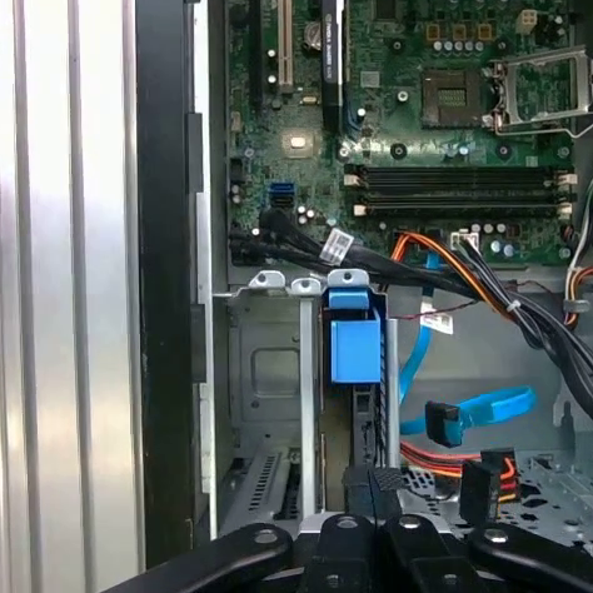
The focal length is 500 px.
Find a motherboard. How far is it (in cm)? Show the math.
Pixel: (380, 121)
Endpoints: (229, 128), (570, 130)
Size in pixels = √((570 - 229)² + (130 - 128)²) = 341 px
True size ≈ 23.2 cm
Distance = focal length · true size / size in pixels = 500 · 23.2 / 341 = 34.0 cm
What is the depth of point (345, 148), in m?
0.349
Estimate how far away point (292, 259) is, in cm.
29.6
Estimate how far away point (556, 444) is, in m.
0.372
